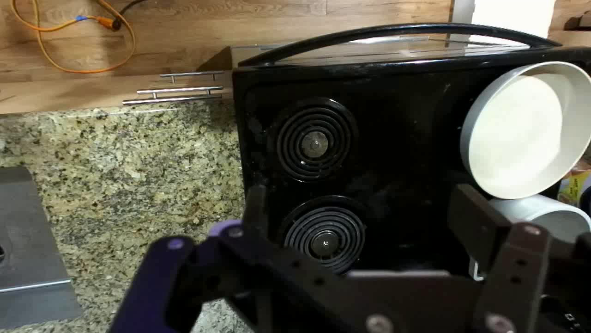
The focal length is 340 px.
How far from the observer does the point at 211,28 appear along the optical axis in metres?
1.370

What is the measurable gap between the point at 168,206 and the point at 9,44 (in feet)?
3.637

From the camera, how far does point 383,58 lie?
68.8 cm

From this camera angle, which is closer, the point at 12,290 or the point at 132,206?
the point at 132,206

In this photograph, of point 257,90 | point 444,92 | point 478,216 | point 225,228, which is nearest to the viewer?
point 225,228

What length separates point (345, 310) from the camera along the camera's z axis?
0.073 meters

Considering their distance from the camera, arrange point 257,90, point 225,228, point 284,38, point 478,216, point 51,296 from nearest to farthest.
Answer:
point 225,228 < point 478,216 < point 257,90 < point 51,296 < point 284,38

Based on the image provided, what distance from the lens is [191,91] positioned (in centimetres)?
83.7

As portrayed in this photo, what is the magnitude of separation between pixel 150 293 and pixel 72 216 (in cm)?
74.4

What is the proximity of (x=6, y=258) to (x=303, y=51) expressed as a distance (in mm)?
828

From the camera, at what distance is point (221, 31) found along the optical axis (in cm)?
138.1

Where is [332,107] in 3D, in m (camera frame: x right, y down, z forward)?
(0.067, -0.116, 0.658)

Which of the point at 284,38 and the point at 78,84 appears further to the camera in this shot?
the point at 284,38

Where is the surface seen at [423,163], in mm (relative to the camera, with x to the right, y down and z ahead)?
(286, -7, 771)

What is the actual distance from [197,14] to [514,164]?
3.981ft

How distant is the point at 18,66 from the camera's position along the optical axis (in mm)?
1301

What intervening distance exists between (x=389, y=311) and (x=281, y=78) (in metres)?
0.576

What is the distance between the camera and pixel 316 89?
2.094ft

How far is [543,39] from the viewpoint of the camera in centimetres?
77.4

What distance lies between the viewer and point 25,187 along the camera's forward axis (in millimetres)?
706

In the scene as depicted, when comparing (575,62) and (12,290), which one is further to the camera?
(12,290)

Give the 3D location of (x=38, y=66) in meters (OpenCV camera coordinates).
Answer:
(-1.006, -0.390, 1.314)

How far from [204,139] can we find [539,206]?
30.46 inches
